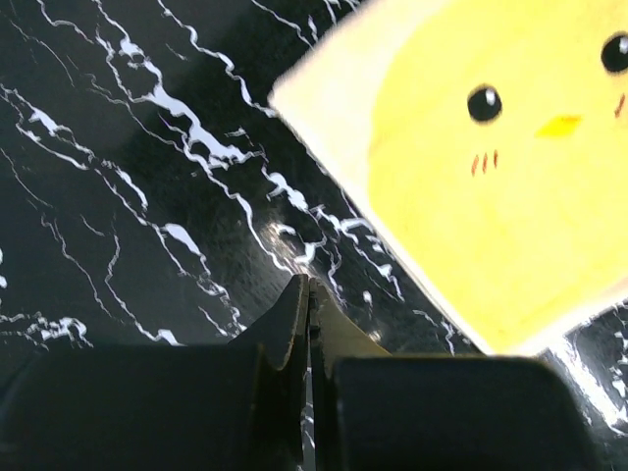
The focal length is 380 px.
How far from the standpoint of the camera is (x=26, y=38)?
20.7 centimetres

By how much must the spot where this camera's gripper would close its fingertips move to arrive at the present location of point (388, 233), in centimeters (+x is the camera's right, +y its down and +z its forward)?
(4.6, -2.3, 8.4)

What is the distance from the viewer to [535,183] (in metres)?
0.22

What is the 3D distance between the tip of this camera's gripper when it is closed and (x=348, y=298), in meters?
0.10

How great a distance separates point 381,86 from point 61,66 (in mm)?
178

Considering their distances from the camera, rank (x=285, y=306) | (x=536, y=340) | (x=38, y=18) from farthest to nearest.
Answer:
(x=536, y=340)
(x=38, y=18)
(x=285, y=306)

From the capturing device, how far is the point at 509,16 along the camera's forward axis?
198 mm

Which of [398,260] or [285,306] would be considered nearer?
[285,306]

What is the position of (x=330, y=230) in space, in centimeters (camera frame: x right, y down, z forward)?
(0.9, -0.5, 23.5)

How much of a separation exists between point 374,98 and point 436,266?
0.11m

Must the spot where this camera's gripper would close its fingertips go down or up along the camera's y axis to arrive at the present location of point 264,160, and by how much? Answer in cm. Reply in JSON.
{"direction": "up", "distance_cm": 6.5}

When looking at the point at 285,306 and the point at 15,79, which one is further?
the point at 15,79

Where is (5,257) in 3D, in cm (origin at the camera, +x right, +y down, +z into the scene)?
(-19.6, 1.2, 24.0)

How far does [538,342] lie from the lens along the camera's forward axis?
0.25 meters

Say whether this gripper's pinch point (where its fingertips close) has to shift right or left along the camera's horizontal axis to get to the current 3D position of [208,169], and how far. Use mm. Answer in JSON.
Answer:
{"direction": "left", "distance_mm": 61}

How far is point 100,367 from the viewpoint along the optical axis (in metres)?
0.03

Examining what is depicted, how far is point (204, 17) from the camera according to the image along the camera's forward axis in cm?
20.4

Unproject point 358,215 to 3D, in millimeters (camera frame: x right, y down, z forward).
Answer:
(26, -14, 232)

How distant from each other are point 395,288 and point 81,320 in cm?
20.8

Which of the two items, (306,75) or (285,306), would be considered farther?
(306,75)

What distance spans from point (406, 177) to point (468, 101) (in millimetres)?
52

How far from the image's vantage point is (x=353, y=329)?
93 mm

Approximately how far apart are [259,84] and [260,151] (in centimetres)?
3.7

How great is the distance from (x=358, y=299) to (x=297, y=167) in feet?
0.30

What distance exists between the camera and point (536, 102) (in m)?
0.21

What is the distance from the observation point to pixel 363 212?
9.11 inches

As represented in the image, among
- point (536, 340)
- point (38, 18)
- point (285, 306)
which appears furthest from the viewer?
point (536, 340)
